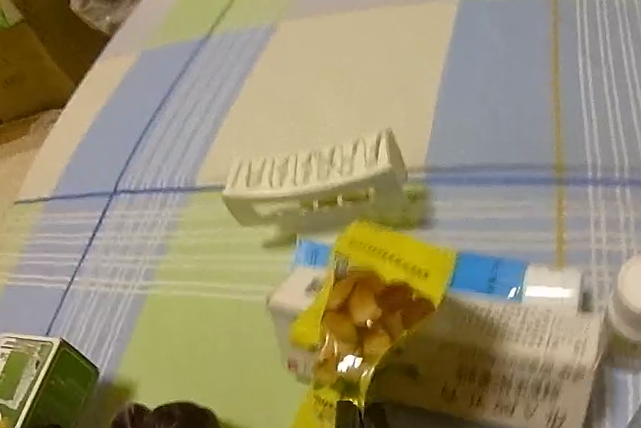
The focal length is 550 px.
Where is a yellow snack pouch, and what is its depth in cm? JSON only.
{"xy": [388, 282], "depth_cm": 13.9}
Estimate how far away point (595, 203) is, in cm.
24.4
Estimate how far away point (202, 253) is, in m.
0.30
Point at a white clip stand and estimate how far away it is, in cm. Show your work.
Pixel: (323, 189)
Opposite edges: (228, 208), (406, 172)
Size in the image = √((406 - 228)² + (208 - 172)²) = 182 px
Physical size ≈ 8.7 cm
Distance = focal length · physical size / size in the image = 550 · 8.7 / 182 = 26.3 cm
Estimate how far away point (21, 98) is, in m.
1.02
